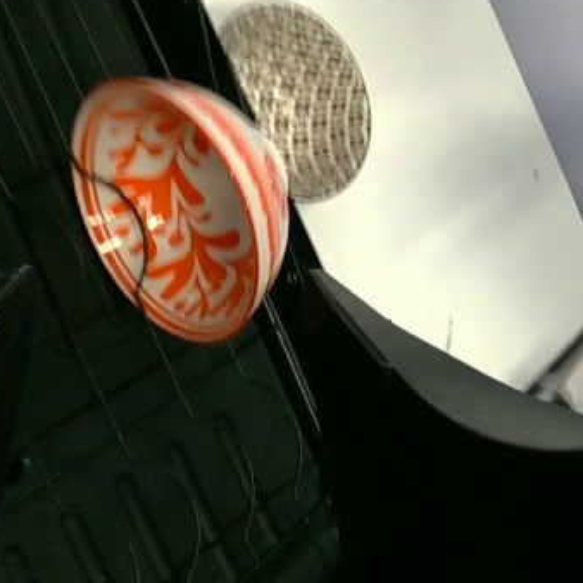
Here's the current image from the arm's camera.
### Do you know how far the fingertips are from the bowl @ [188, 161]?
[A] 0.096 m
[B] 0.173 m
[B] 0.173 m

